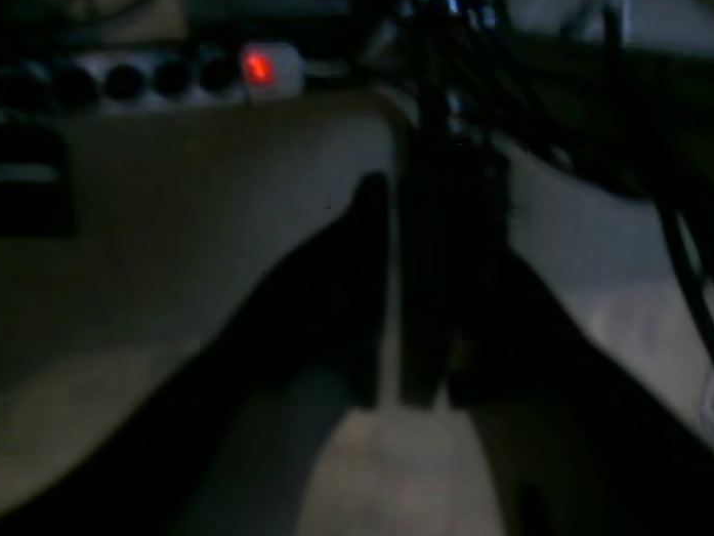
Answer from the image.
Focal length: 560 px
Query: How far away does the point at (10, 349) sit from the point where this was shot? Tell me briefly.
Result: It's roughly 687 millimeters from the lens.
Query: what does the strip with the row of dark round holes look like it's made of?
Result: light-coloured plastic
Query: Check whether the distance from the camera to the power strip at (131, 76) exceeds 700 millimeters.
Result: no
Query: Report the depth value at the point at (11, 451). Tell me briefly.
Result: It's about 747 millimeters away.
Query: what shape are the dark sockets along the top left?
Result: they look round.
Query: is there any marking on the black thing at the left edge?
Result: yeah, it has a pale horizontal stripe across it.
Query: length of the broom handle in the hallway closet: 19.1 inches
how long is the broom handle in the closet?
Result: the broom handle is 19.1 inches long.
